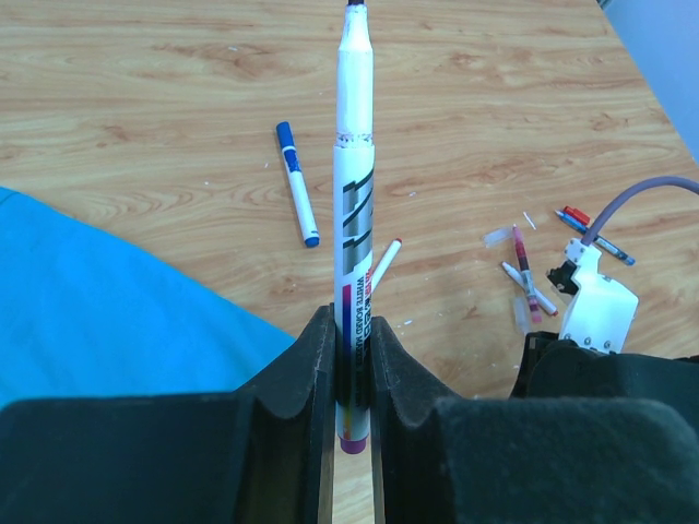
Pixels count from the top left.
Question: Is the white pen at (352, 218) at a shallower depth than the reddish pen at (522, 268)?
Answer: yes

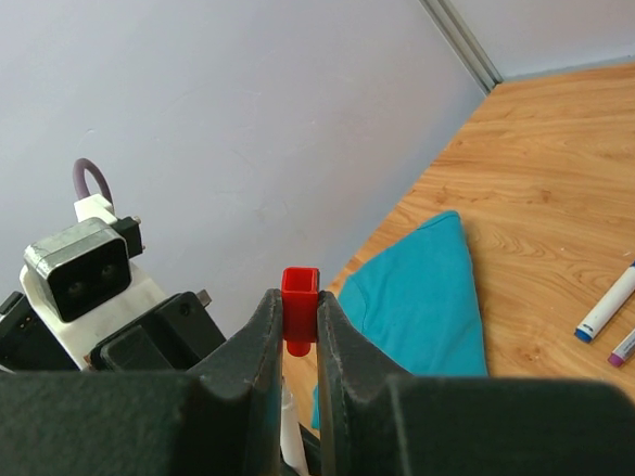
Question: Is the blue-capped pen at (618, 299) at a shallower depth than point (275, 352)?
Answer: no

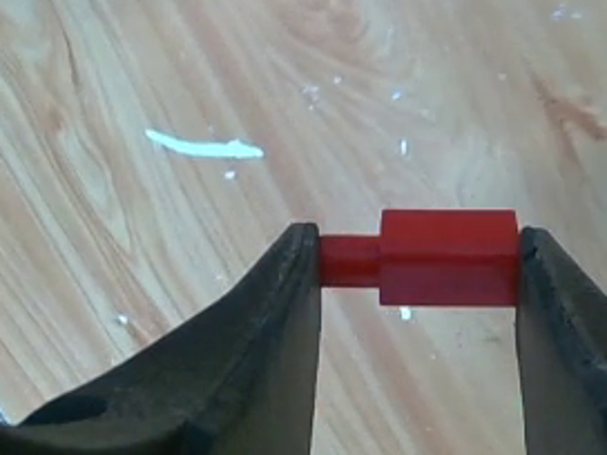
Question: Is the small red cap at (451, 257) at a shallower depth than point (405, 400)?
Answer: yes

